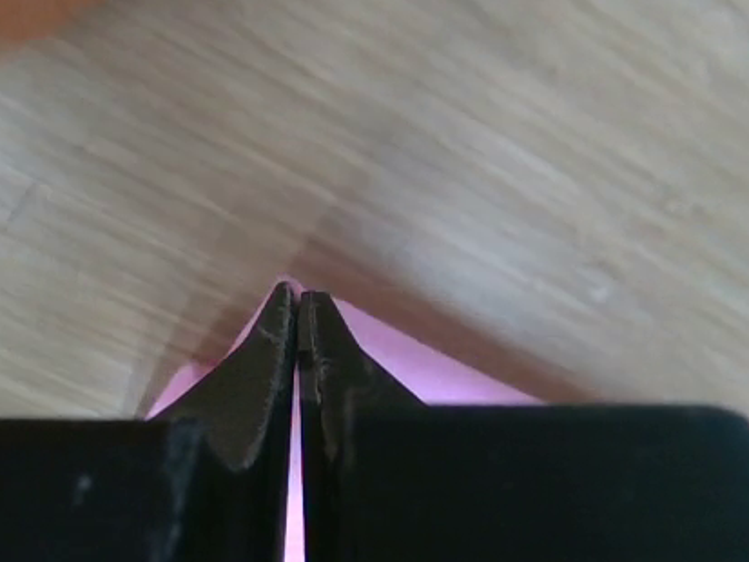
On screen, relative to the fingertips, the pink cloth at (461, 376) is lower.
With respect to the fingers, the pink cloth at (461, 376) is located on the right.
